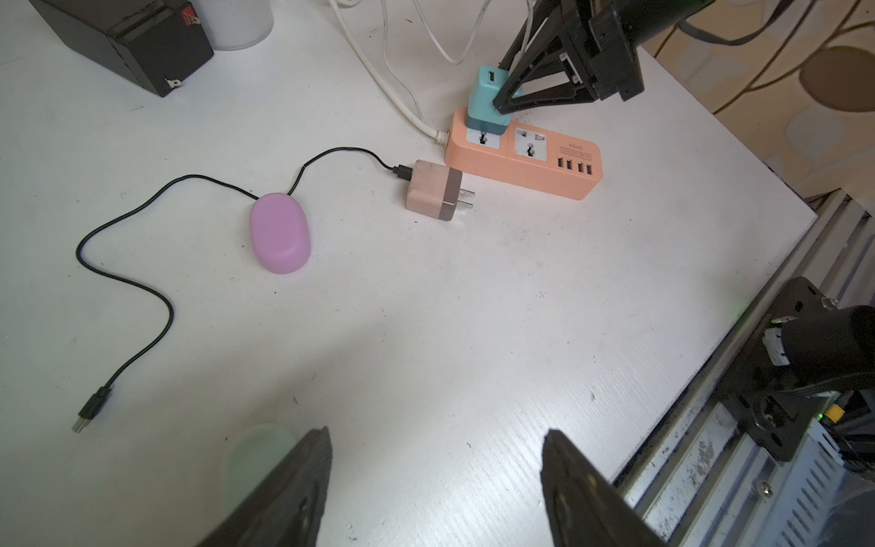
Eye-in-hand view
Q1. Should the jaws be shifted right to match up with the pink case @ (278, 221)? Format: JSON
A1. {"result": false}

Q2. To point the jaws dead-on at the orange power strip, how much should they move horizontally and vertically in the gripper frame (centimetres)? Format: JSON Count right and up as positive.
A2. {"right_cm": 9.8, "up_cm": 4.7}

Q3. The teal charger: lateral and vertical shift needed to align the TCP (centimetres)? Format: JSON Positive means right and up.
A3. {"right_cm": 4.6, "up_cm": 7.9}

Q4. What is the projected distance from the fingertips to the connector @ (435, 190) along the approach direction (centimetres)? Format: JSON
A4. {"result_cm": 20.8}

Q5. In the gripper's own frame, where vertically is the pink case @ (278, 221) compared with the gripper's line of pointing (centimetres)? Format: JSON Positive means up.
A5. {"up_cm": 1.6}

